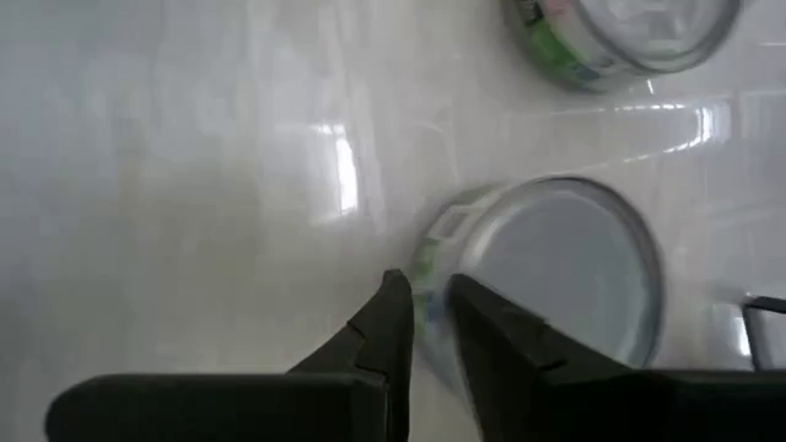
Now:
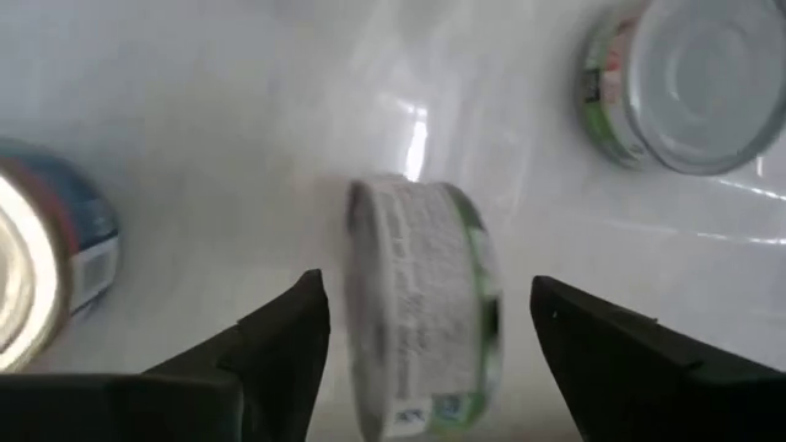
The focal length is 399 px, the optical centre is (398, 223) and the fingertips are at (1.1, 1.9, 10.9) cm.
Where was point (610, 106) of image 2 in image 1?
[561, 18]
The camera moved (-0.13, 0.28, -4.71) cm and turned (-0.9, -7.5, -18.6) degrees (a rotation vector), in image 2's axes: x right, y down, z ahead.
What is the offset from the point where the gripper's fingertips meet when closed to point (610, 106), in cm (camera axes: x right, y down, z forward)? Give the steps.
Match in image 1: (561, 18)
Lens distortion: small
With the camera's turn undone = (561, 18) rotated by (0.9, 7.5, 18.6) degrees = (691, 71)
Parallax in x = 691 - 610 = 81 px
Pixels from centre = 691 - 398 = 293 px
Depth = (focal length × move right - pixels from centre × move ahead) / parallax = (399 × (-0.13) - 293 × (-4.71)) / 81 = (-51.87 - (-1380.03)) / 81 = 1328.16 / 81 = 16.4 cm
Right of the camera = (x - centre x) × depth / focal length = (610 - 398) × 16.4 / 399 = 8.7 cm
Down from the camera = (y - centre y) × depth / focal length = (106 - 223) × 16.4 / 399 = -4.8 cm
From the fingertips = (right, down, depth) - fingertips = (8.7, -4.8, 16.4) - (1.1, 1.9, 10.9) = (7.6, -6.7, 5.5) cm
If I closed now, would that point be between the fingertips? no
